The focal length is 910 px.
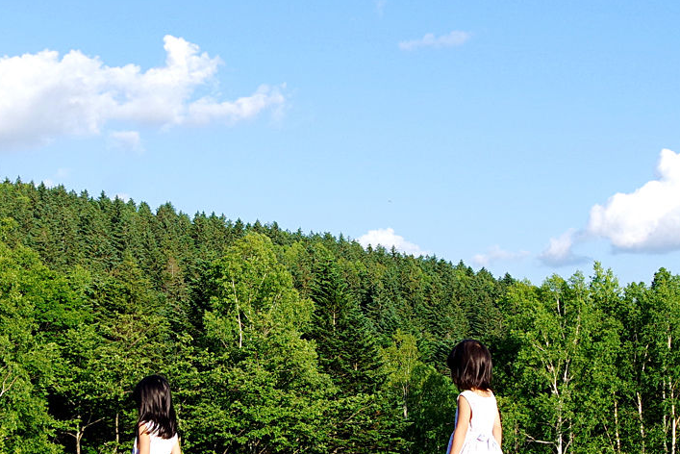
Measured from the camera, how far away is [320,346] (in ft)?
207

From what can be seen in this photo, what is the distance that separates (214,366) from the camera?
5246 centimetres

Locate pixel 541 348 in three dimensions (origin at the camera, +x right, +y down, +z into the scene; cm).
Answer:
(1205, 727, 5319)

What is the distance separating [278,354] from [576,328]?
18085mm

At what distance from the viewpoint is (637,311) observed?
56.3 metres

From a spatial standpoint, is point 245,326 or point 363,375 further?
point 363,375

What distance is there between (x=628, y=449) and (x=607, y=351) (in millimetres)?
7950

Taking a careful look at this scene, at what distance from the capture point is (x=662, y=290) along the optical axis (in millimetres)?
56064

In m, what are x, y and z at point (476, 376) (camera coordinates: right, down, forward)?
(1.50, 1.64, 9.81)

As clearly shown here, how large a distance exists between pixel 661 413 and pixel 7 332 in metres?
39.0

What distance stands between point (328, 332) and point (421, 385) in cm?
1245

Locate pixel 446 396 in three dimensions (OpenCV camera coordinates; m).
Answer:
(7.23, 11.51, 60.77)

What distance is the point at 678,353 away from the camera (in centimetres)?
5446

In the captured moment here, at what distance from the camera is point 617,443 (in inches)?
2166

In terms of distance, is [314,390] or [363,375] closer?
[314,390]

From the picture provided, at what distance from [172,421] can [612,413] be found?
49437 mm

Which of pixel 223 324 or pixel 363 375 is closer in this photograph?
pixel 223 324

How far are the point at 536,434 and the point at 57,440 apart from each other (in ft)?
102

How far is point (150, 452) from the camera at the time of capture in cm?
1137

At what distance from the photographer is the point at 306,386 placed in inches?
2058

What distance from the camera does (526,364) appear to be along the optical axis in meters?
53.7
